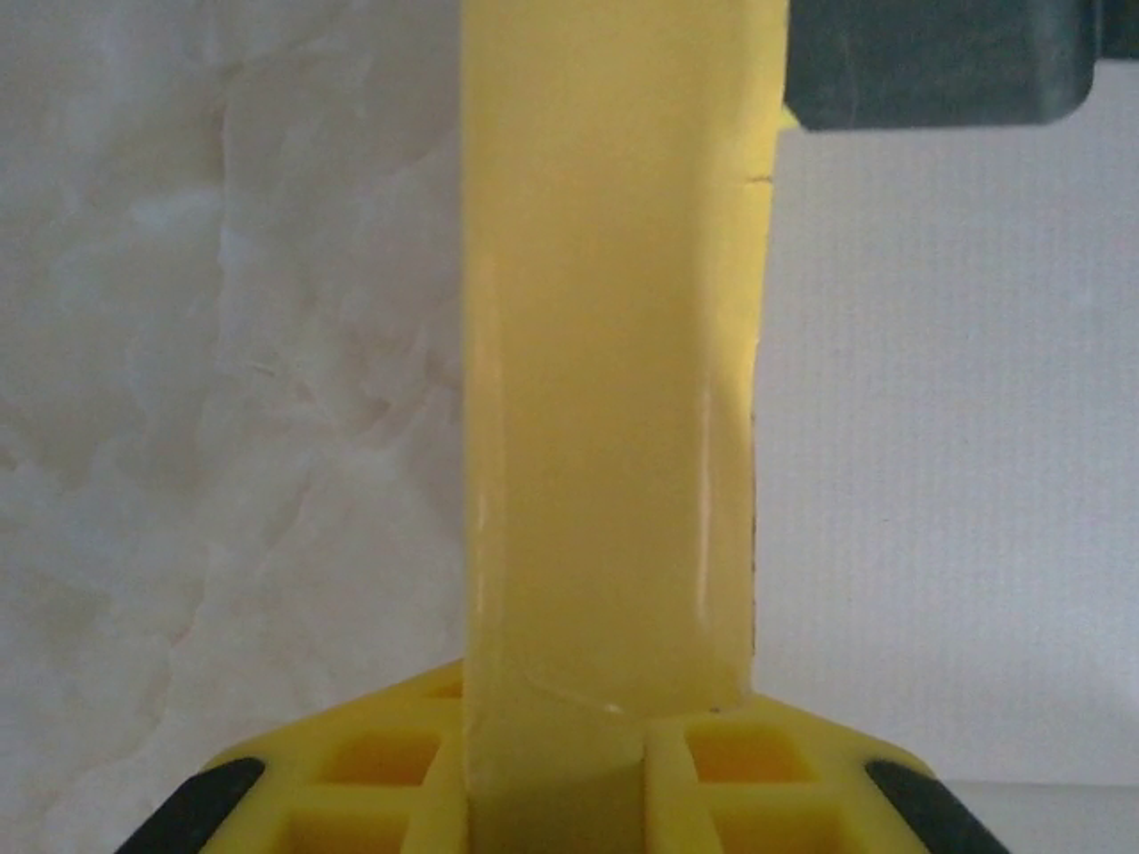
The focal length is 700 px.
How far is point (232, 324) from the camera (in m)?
0.185
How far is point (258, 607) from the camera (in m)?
0.187
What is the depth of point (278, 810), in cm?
5.7
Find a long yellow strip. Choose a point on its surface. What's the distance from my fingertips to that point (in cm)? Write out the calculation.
Where the fingertips would meet: at (563, 688), depth ≈ 9.4 cm
Long yellow strip: at (623, 120), depth ≈ 6.2 cm
Ahead = object depth - fingertip depth = 6.2 - 9.4 = -3.2 cm
Right of the fingertips ≈ 0.5 cm
Down from the fingertips ≈ -6.2 cm
Total distance = sqrt(ahead^2 + right^2 + down^2) = sqrt((-3.2)^2 + 0.5^2 + (-6.2)^2) = 7.0 cm
